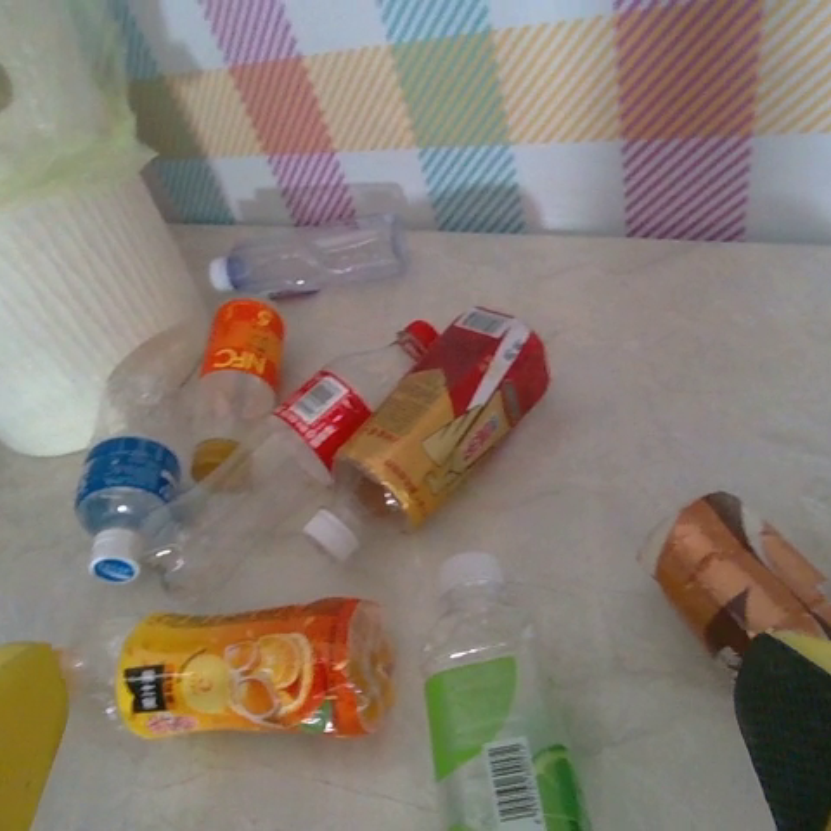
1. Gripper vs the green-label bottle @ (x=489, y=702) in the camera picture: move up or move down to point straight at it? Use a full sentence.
In image space, the end effector points at the green-label bottle @ (x=489, y=702) after moving down.
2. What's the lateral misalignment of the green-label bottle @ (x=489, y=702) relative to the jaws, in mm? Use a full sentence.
For the fingers to line up with the green-label bottle @ (x=489, y=702), the hand should shift 38 millimeters to the right.
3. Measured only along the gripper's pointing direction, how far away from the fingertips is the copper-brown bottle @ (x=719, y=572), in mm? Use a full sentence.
The copper-brown bottle @ (x=719, y=572) lies ahead of the gripper tips, along the gripper axis, by 156 millimeters.
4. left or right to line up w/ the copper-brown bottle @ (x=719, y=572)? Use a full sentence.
To center on the copper-brown bottle @ (x=719, y=572), the arm must translate right.
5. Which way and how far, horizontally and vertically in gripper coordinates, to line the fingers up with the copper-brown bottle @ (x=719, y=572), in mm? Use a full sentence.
To center the copper-brown bottle @ (x=719, y=572) on the tool axis, the gripper moves 134 millimeters to the right and 108 millimeters down.
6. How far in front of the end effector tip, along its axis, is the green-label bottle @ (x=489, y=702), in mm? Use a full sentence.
In the gripper's forward direction, the gap from the tips to the green-label bottle @ (x=489, y=702) measures 128 millimeters.
